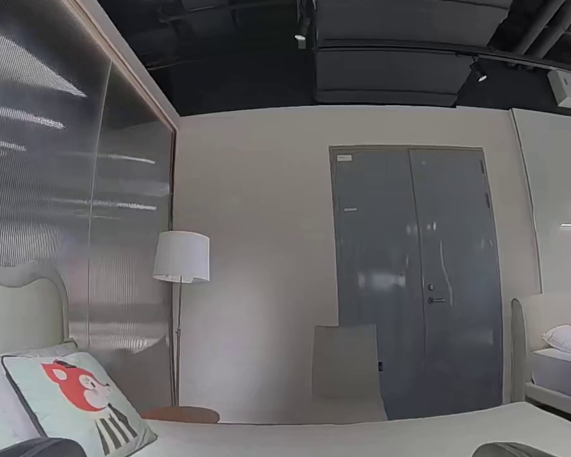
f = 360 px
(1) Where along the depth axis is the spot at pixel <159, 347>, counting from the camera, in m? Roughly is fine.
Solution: about 2.5 m
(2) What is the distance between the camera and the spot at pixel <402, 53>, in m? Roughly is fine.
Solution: about 2.5 m
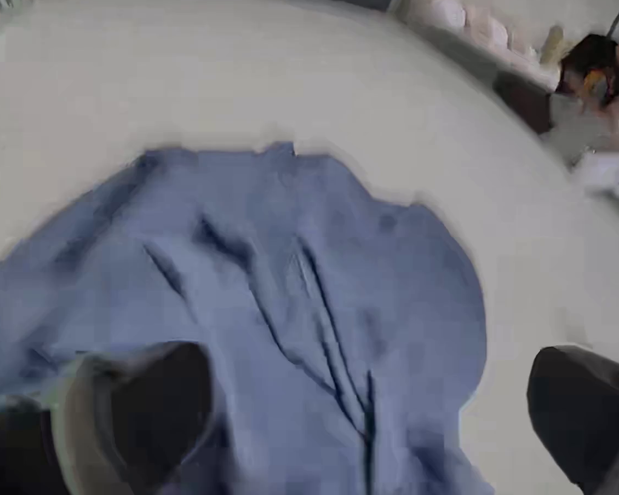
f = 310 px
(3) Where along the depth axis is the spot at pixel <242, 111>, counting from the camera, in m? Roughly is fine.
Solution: about 0.4 m
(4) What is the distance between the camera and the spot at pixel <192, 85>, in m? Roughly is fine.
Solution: about 0.4 m
